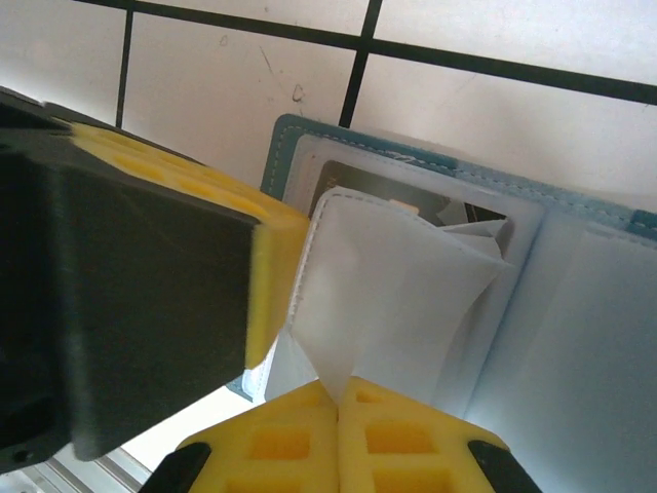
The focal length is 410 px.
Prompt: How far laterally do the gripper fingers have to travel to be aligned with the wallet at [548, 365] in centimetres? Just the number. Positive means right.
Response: 5.4

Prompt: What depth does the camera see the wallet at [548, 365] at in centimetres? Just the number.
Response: 10.3

